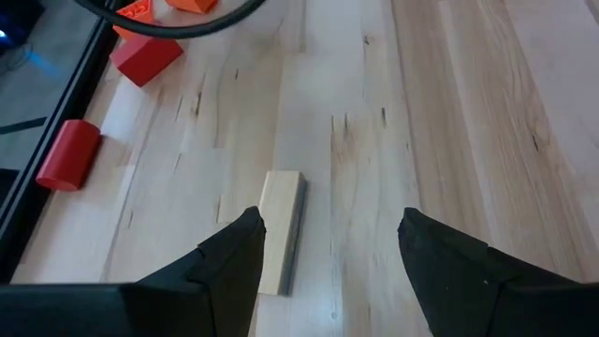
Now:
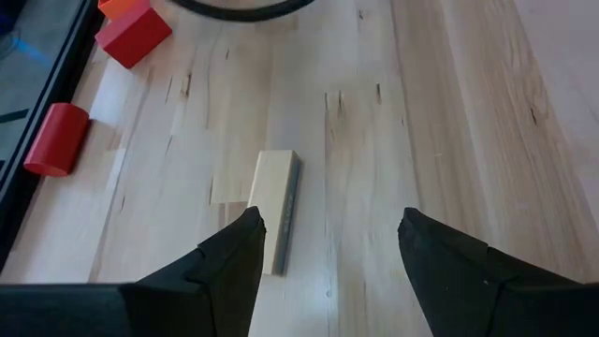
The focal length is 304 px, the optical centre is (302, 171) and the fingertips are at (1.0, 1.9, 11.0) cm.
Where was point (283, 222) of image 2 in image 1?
[290, 242]
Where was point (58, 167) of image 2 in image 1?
[69, 181]
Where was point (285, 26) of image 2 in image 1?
[293, 50]
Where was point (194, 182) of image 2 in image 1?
[202, 199]
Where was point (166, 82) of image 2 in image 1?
[176, 101]
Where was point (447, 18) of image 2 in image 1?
[451, 46]
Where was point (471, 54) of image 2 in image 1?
[474, 82]
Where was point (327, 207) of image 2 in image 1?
[332, 227]
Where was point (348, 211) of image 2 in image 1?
[353, 231]
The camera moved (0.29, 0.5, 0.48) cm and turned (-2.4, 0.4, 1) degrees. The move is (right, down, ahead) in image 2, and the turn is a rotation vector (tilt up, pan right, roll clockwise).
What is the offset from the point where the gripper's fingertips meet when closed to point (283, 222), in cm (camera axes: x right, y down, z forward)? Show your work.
In image 1: (290, 242)
Lens distortion: small
Without the rotation = (290, 242) rotated by (2.4, -0.4, -1) degrees = (289, 229)
Shift in y = 229 − 222 = 7 px, too small to triangulate
Estimated depth ≈ 17.7 cm
Right of the camera = (x − centre x) × depth ÷ focal length = (283 − 302) × 17.7 ÷ 304 = -1.1 cm
Down from the camera = (y − centre y) × depth ÷ focal length = (222 − 171) × 17.7 ÷ 304 = 3.0 cm
From the fingertips = (right, down, depth) − fingertips = (-1.1, 3.0, 17.7) − (1.0, 1.9, 11.0) = (-2.1, 1.1, 6.7) cm
Is that point where the fingertips would close? no
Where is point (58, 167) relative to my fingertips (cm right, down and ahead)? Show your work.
In image 1: (69, 181)
Lens distortion: small
Without the rotation = (69, 181) rotated by (2.4, -0.4, -1) degrees = (66, 172)
Shift in x = 66 − 58 = 8 px, too small to triangulate
Estimated depth ≈ 25.5 cm
Right of the camera ≈ -20.8 cm
Down from the camera ≈ -0.4 cm
From the fingertips = (right, down, depth) − fingertips = (-20.8, -0.4, 25.5) − (1.0, 1.9, 11.0) = (-21.8, -2.3, 14.5) cm
Is that point where the fingertips would close? no
